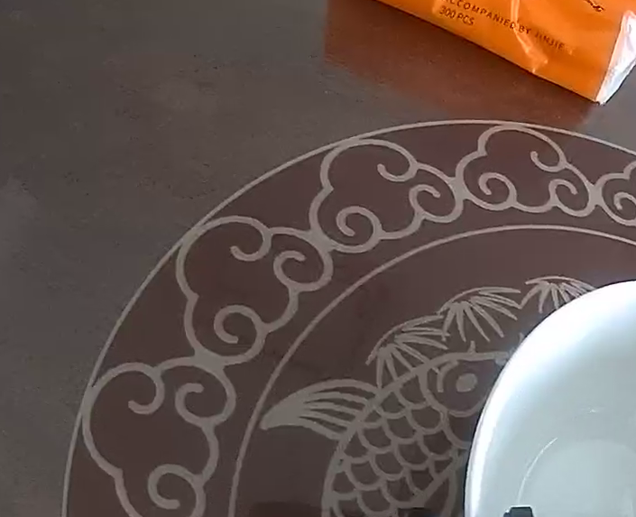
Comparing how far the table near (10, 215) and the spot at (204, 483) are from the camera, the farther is the table near (10, 215).
